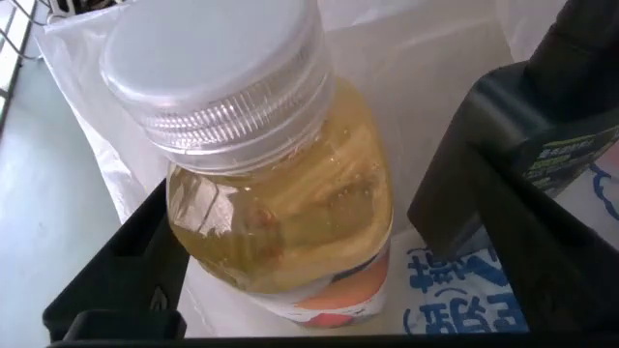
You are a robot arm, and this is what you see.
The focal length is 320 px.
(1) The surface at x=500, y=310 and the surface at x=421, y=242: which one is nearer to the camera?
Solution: surface at x=500, y=310
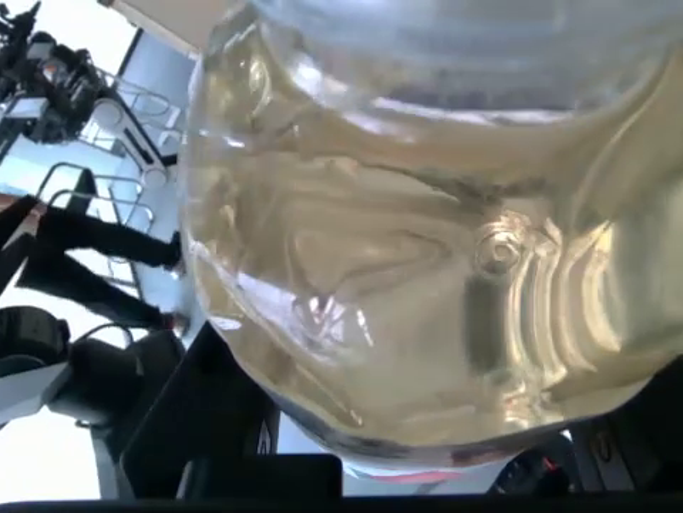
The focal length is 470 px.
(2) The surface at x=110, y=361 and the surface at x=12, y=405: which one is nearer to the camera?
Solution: surface at x=12, y=405
